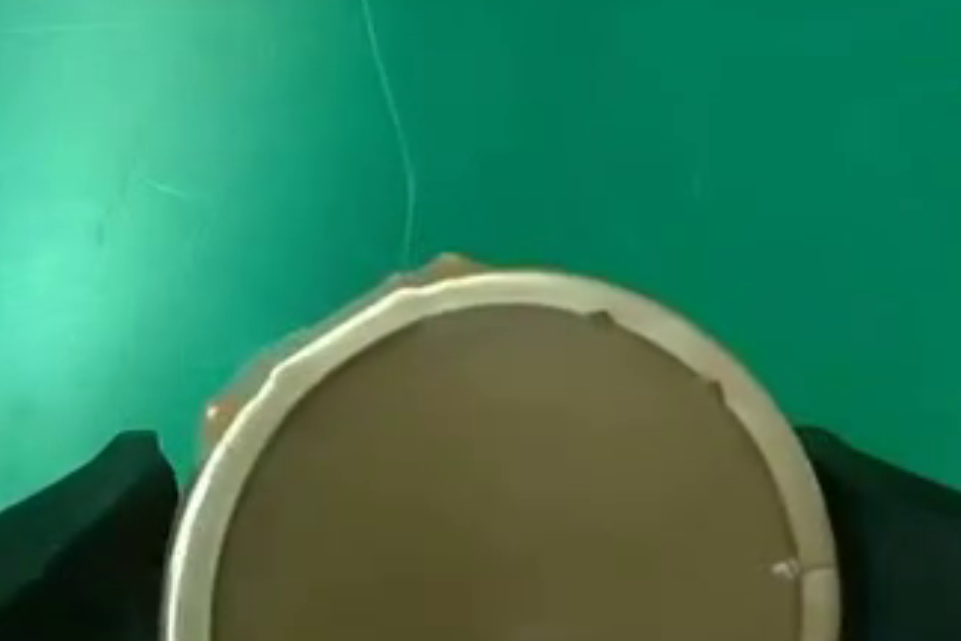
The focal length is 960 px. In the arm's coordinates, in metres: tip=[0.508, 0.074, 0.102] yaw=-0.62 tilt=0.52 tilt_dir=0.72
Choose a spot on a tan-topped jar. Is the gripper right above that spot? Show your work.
Tan-topped jar: pixel (502, 556)
Going straight down, the gripper lands at: (474, 482)
Offset right in the image ≈ -0.001 m
Offset up in the image ≈ -0.007 m
Image right, in the arm's axes = (cos(yaw), sin(yaw)) = (cos(-0.62), sin(-0.62)) = (0.814, -0.581)
Image up, in the arm's axes = (-sin(yaw), cos(yaw)) = (0.581, 0.814)
Move = offset right * image right + offset up * image up = -0.001 * (0.814, -0.581) + (-0.007) * (0.581, 0.814) = (-0.005, -0.005) m
Target = tip + move = (0.508, 0.074) + (-0.005, -0.005) = (0.503, 0.069) m
Length of the move = sqrt((-0.005)^2 + (-0.005)^2) = 0.007 m
Lined up (within 0.02 m)? 0.007 < 0.02, so yes
